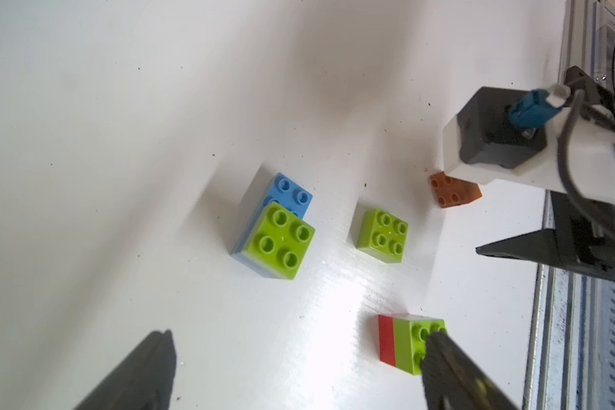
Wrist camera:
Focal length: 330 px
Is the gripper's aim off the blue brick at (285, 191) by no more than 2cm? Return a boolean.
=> False
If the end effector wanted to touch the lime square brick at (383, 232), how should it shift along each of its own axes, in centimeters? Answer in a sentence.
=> In the end effector's own frame, reaching the lime square brick at (383, 232) takes a move of 6.8cm to the right, 7.7cm down and 14.8cm forward.
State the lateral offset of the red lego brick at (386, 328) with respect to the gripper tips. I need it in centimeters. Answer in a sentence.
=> The left/right displacement of the red lego brick at (386, 328) relative to the tool tip is 6.7cm to the right.
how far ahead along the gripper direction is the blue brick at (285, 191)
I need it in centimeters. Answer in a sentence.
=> In the pointing direction, the distance still to close between the jaws and the blue brick at (285, 191) is 13.8cm.
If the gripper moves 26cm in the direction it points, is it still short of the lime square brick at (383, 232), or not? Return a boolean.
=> False
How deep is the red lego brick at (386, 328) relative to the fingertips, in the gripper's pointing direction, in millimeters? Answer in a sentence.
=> The forward offset of the red lego brick at (386, 328) from the gripper's fingertips along the tool axis is 108mm.
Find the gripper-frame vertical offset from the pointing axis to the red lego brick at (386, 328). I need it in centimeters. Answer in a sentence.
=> For the arm to point straight at the red lego brick at (386, 328), its up/down shift in the gripper's own frame is 13.1cm down.
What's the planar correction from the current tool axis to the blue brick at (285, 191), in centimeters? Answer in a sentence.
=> The alignment correction needed for the blue brick at (285, 191) in the gripper's own frame is 0.9cm to the left and 3.5cm down.
